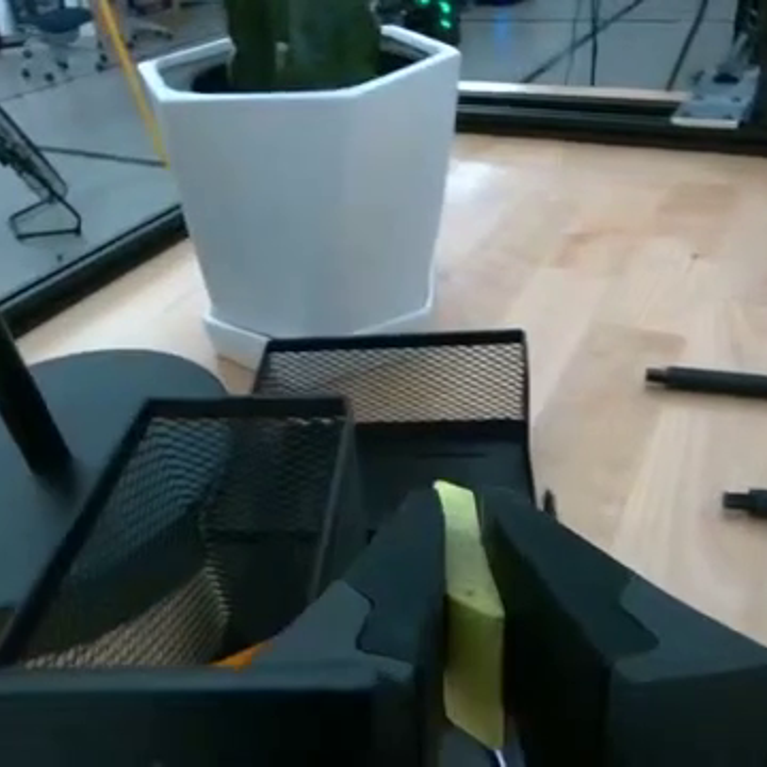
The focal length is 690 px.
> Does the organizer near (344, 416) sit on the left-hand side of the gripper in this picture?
Yes
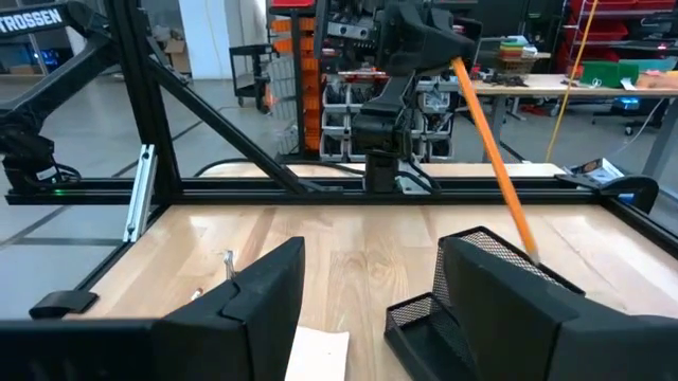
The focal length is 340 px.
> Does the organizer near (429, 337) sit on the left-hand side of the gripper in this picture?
No
